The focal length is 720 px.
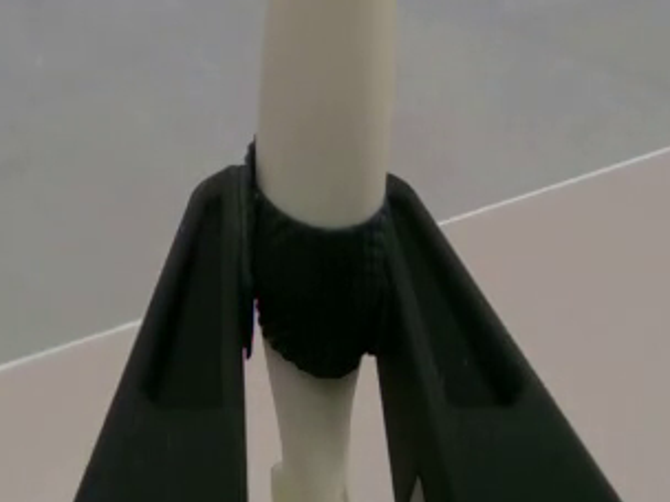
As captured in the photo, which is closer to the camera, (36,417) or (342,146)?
(342,146)

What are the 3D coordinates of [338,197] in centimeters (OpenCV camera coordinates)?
(0.0, -0.7, 9.0)

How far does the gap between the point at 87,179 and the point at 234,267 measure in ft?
1.675

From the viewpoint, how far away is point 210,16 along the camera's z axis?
0.561 meters

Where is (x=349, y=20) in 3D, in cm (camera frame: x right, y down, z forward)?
(0.1, -2.6, 8.2)

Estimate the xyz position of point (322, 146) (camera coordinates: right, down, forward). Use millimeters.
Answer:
(-2, -13, 87)

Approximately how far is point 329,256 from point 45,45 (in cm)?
48.3

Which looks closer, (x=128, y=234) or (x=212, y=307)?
(x=212, y=307)

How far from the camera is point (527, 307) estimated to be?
668mm

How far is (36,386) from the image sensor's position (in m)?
0.587

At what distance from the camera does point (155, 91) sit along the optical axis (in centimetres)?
56.4

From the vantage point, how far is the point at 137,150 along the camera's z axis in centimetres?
57.6

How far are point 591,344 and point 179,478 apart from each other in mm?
631

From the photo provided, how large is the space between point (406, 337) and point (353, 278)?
0.040ft

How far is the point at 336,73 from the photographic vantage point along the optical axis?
0.084 metres

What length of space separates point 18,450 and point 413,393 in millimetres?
533

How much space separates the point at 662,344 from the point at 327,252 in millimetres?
638

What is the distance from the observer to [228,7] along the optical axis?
0.566 meters

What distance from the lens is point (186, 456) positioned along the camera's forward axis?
68mm

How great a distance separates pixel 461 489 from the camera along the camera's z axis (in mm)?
67

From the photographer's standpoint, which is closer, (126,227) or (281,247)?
(281,247)
